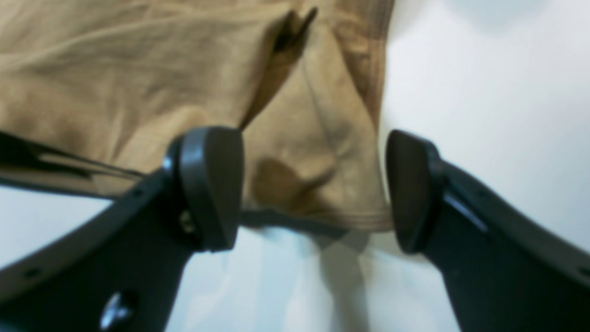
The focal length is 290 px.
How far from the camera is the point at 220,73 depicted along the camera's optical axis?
12.8cm

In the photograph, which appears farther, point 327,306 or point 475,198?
point 327,306

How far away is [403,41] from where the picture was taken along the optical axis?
150mm

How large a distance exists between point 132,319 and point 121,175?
0.291 ft

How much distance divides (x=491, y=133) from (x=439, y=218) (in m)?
0.10

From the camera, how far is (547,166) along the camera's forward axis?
0.464ft

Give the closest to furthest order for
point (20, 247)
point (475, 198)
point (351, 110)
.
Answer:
point (475, 198)
point (351, 110)
point (20, 247)

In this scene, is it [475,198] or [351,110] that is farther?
[351,110]

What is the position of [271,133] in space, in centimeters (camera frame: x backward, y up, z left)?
(-12.0, 1.3, 0.9)

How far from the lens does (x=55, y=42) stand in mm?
145

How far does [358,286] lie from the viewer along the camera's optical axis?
145 millimetres

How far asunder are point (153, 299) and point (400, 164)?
2.99 inches

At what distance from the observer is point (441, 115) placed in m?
0.15

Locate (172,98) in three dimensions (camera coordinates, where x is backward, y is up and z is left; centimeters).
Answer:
(-13.3, 2.9, 5.3)

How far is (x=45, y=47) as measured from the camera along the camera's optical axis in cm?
14.5

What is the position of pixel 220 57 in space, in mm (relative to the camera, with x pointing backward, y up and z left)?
(-127, 46, 31)

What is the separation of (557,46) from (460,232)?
147 mm

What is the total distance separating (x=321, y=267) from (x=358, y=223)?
0.04m

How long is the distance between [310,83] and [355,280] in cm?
9.8

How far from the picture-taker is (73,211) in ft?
0.51

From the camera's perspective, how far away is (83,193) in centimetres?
14.9

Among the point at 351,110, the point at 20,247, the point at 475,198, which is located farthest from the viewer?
the point at 20,247

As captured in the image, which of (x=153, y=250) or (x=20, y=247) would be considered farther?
(x=20, y=247)
